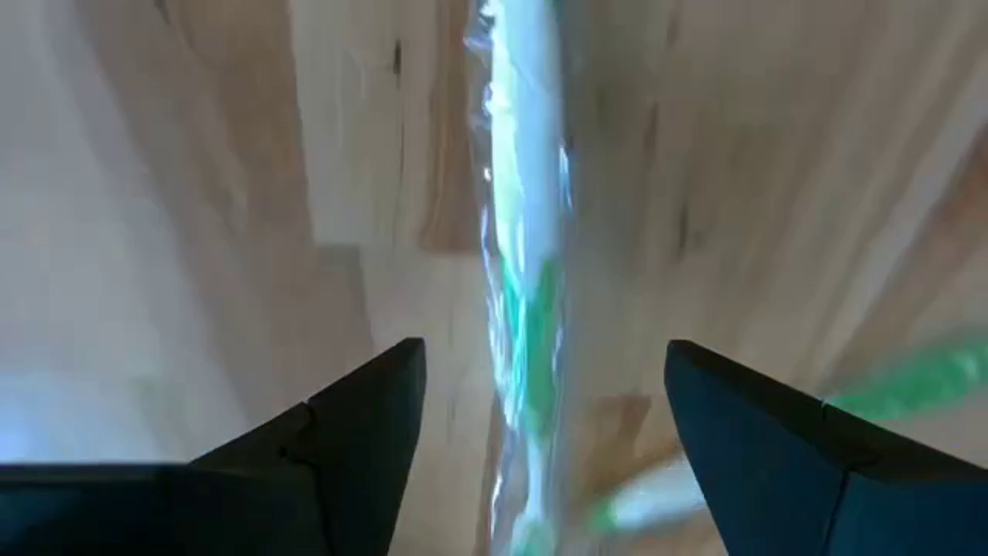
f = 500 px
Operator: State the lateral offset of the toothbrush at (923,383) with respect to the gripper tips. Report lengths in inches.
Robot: 4.0 in to the right
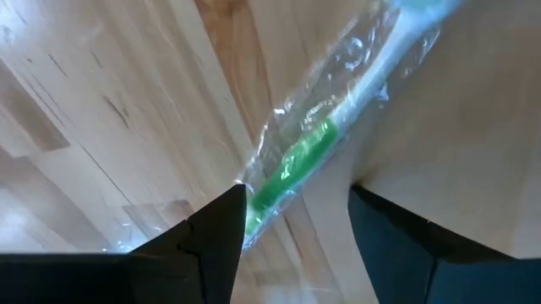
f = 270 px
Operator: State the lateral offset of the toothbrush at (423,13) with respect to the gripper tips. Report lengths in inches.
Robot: 1.0 in to the right
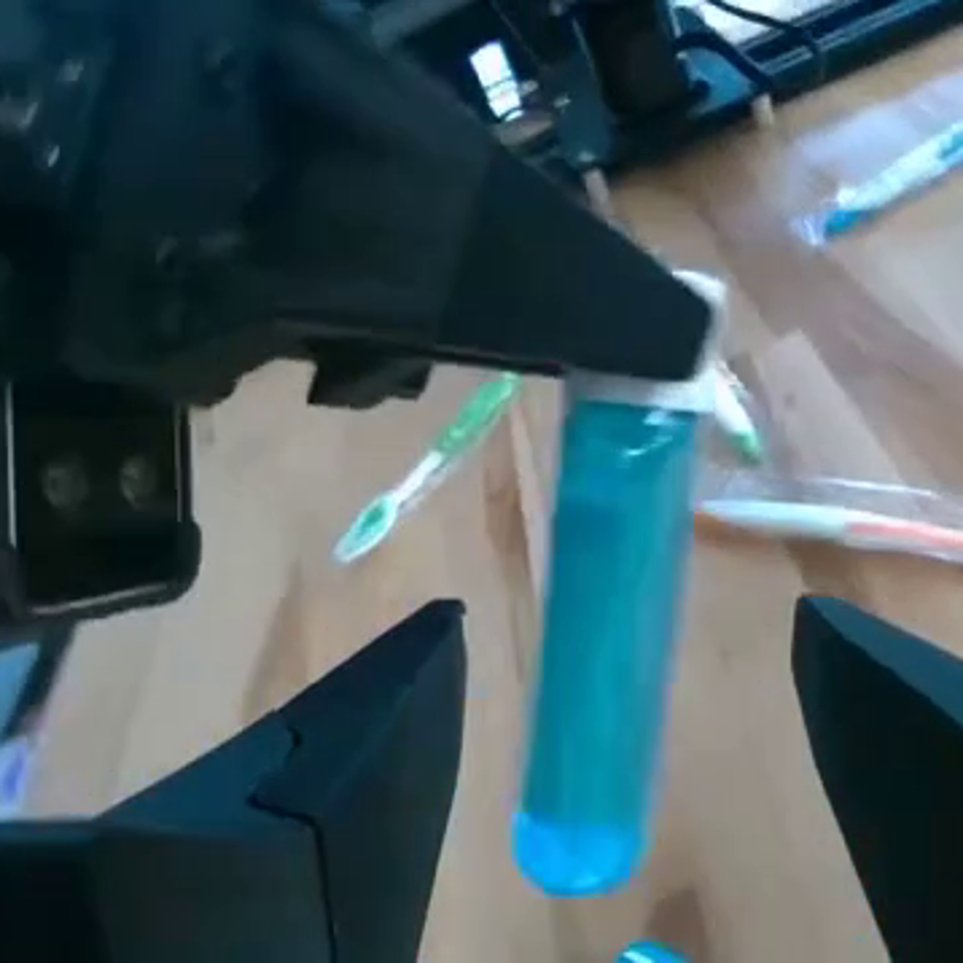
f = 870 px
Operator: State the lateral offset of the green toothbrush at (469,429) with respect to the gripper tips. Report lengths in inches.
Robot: 2.1 in to the left
